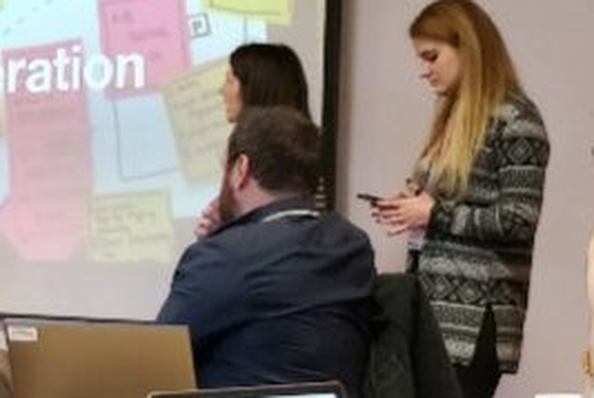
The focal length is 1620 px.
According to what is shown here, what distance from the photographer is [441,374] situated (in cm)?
277

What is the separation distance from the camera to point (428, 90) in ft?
15.4

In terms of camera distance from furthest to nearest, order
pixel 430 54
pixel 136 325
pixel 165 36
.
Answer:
pixel 165 36 → pixel 430 54 → pixel 136 325

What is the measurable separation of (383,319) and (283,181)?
12.2 inches

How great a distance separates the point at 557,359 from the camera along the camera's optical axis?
454 centimetres

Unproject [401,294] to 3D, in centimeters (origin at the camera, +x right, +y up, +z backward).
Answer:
(18, -17, -281)

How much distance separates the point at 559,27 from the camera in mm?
4480

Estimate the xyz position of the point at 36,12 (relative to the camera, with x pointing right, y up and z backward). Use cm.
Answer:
(-87, 63, -541)

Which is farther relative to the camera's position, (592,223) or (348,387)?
(592,223)

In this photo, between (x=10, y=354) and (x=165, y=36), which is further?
(x=165, y=36)

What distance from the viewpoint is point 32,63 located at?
543cm

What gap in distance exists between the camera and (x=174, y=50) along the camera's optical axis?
5102 mm

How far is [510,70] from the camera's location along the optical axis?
13.3 ft

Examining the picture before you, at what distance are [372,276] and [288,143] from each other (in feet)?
0.93

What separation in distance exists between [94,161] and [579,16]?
1.70 meters

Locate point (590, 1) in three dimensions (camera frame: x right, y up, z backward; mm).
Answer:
(801, 540, -4429)

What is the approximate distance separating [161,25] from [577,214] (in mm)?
1491

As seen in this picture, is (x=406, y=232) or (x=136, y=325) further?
(x=406, y=232)

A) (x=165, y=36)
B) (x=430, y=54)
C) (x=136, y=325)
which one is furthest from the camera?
(x=165, y=36)

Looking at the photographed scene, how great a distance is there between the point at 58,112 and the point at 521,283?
1.99 metres

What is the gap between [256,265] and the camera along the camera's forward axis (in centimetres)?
267

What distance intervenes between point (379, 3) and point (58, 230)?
4.51ft

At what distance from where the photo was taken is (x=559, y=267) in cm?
451
